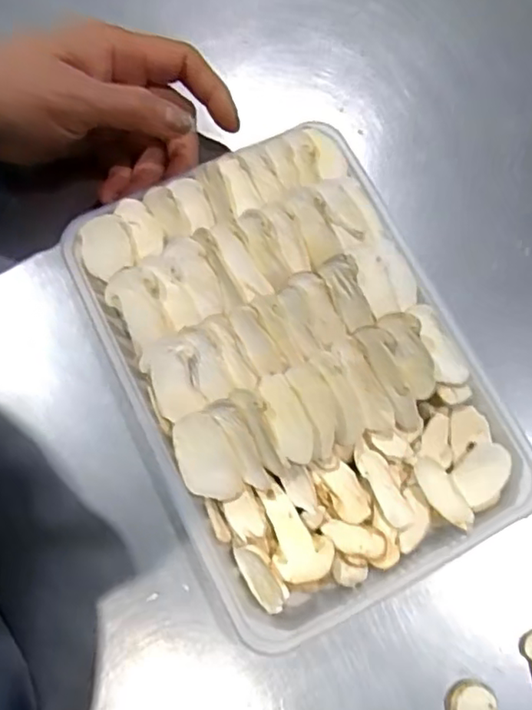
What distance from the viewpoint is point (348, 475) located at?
0.931 ft

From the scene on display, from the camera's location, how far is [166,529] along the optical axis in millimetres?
298

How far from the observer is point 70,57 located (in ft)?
0.988

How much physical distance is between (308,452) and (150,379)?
8.5 cm

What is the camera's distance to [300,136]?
322 mm

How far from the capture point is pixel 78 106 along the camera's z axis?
0.293 meters

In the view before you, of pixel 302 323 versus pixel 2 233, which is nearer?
pixel 302 323

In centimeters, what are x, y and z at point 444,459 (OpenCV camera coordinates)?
(8.7, 5.1, 28.3)

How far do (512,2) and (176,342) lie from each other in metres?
0.642

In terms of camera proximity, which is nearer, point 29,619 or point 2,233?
point 29,619

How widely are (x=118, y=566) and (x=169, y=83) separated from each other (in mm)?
256

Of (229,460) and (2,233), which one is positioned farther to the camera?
(2,233)

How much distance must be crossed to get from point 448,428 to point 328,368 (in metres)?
0.068

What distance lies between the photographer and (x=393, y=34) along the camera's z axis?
2.294 ft

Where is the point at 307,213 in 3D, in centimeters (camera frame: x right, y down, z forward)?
(2.2, -7.2, 30.8)

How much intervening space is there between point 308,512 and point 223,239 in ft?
0.469

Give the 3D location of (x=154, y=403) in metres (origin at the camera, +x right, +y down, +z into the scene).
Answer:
(-0.054, 0.024, 0.293)

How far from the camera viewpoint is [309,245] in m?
0.310

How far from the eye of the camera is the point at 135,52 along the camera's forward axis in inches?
12.36

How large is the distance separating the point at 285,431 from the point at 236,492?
0.037 m

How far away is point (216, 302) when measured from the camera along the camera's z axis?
30.4 centimetres
